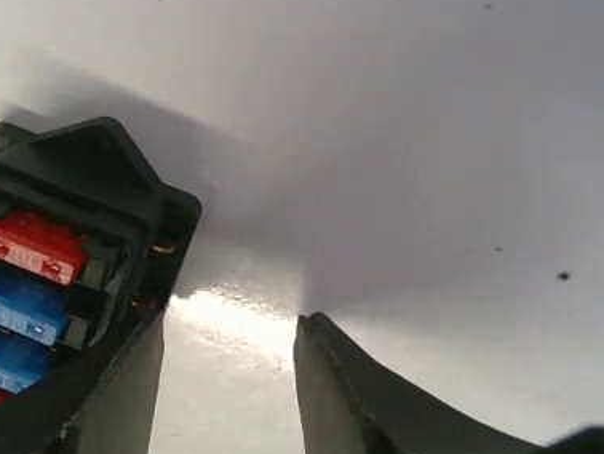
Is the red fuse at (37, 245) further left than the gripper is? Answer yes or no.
yes
